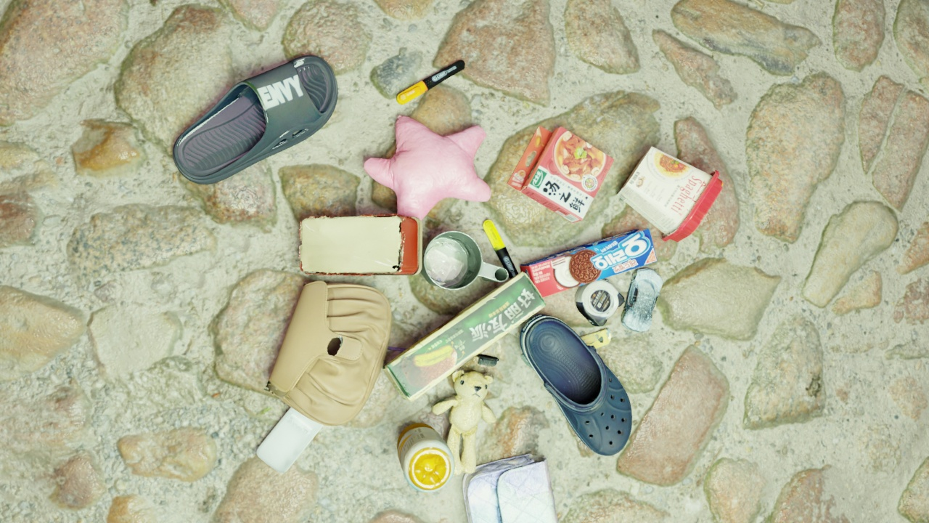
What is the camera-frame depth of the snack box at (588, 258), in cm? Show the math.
Opposite edges: (531, 280), (653, 243)
Actual span across the line of sight ~ 19.9 cm
Span in pixels = sqrt((653 - 531)**2 + (280 - 243)**2) = 127 px
Focal length ~ 670 px
Distance from the camera = focal length * actual span / span in pixels = 670 * 19.9 / 127 = 105.0 cm
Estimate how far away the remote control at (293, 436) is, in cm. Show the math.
Opposite edges: (306, 416), (267, 465)
Actual span across the line of sight ~ 9.1 cm
Span in pixels = sqrt((306 - 267)**2 + (465 - 416)**2) = 63 px
Distance from the camera = focal length * actual span / span in pixels = 670 * 9.1 / 63 = 96.8 cm
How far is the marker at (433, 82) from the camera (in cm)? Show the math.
Opposite edges: (396, 101), (465, 63)
Actual span across the line of sight ~ 12.2 cm
Span in pixels = sqrt((465 - 396)**2 + (101 - 63)**2) = 79 px
Distance from the camera = focal length * actual span / span in pixels = 670 * 12.2 / 79 = 103.5 cm
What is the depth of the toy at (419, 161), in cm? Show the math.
Opposite edges: (363, 167), (475, 168)
Actual span across the line of sight ~ 16.8 cm
Span in pixels = sqrt((475 - 363)**2 + (168 - 167)**2) = 112 px
Distance from the camera = focal length * actual span / span in pixels = 670 * 16.8 / 112 = 100.5 cm
